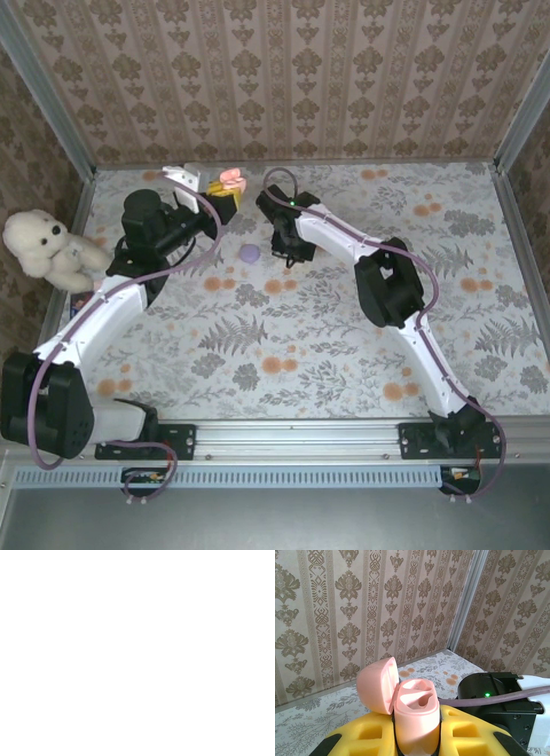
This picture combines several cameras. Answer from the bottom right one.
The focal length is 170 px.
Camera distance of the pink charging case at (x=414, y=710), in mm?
That's 67 mm.
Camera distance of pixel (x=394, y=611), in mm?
That's 563 mm.
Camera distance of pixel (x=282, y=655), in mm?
That's 394 mm.
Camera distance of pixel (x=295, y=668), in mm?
That's 428 mm.
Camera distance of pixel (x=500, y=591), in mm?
That's 699 mm.
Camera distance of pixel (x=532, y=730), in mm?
That's 160 mm.
